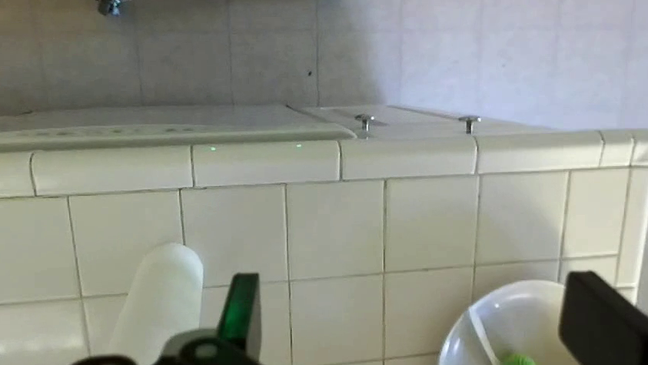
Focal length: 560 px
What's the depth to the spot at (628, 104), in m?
~1.720 m.
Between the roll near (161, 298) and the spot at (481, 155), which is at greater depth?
The spot at (481, 155).
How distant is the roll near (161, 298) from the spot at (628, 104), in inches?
~65.0 in.
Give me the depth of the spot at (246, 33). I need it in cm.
~147.4 cm.
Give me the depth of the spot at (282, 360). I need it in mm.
~647 mm.
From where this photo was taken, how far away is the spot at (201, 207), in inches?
~23.3 in.
